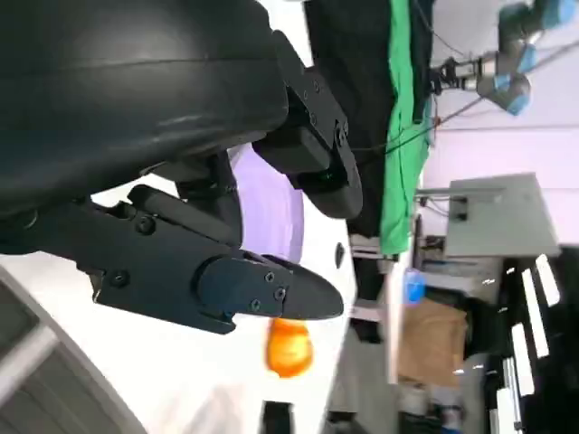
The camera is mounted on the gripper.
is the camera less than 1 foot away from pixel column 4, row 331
No
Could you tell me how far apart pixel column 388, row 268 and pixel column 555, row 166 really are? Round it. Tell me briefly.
It comes to 5 feet.
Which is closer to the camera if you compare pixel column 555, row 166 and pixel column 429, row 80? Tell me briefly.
Closer: pixel column 429, row 80
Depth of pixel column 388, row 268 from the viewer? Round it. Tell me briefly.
Close to 4 feet.
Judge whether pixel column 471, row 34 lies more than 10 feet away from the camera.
No
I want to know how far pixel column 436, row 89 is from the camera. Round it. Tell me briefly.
About 4 feet.
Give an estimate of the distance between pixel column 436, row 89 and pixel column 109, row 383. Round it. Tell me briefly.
approx 4 feet
